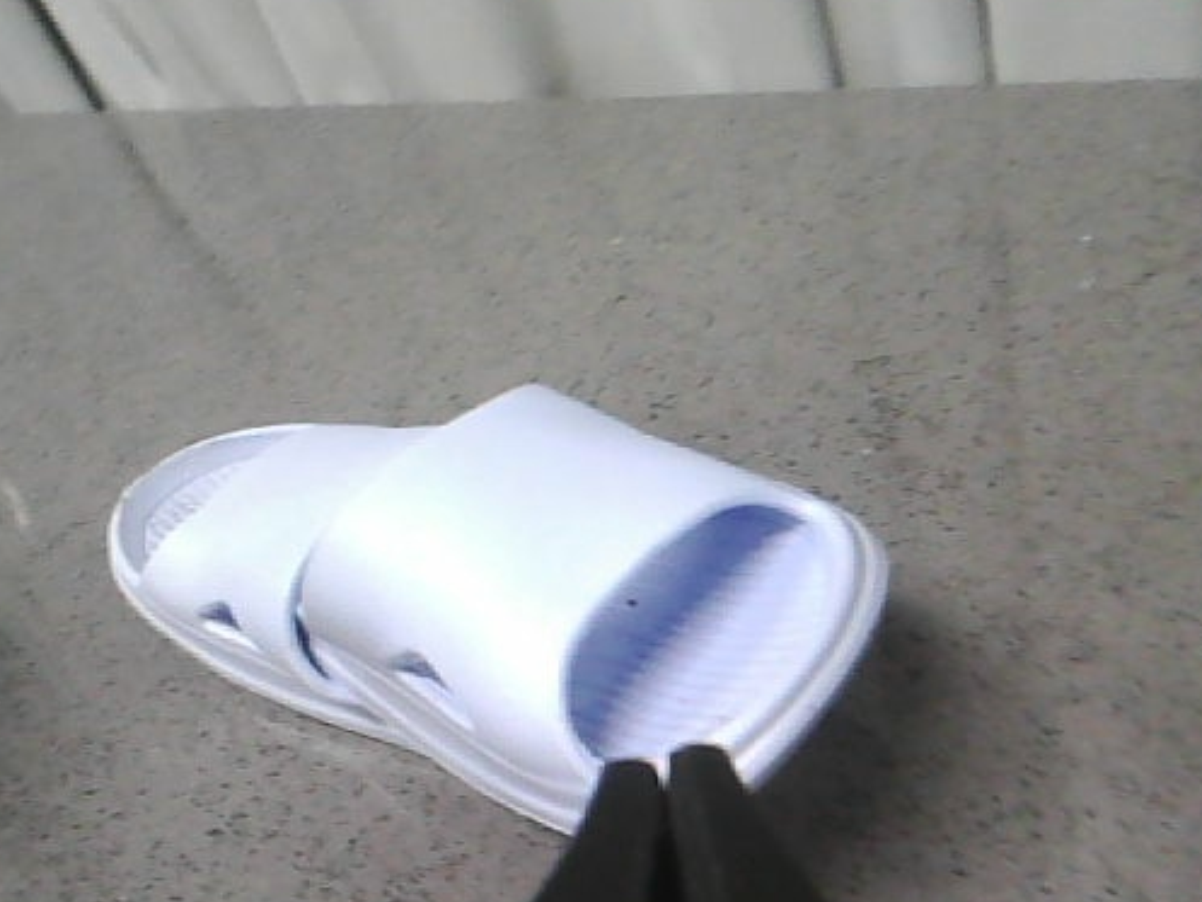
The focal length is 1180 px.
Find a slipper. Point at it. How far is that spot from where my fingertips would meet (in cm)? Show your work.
Where the fingertips would meet: pixel (674, 840), depth ≈ 11.7 cm
Slipper: pixel (530, 593), depth ≈ 24.0 cm
Ahead = object depth - fingertip depth = 24.0 - 11.7 = 12.3 cm
Right of the fingertips ≈ -2.8 cm
Down from the fingertips ≈ -1.7 cm
Straight-line distance = √(ahead² + right² + down²) = √(12.3² + (-2.8)² + (-1.7)²) = 12.7 cm
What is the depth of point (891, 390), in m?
0.40
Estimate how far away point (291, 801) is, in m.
0.35
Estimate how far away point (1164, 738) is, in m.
0.28
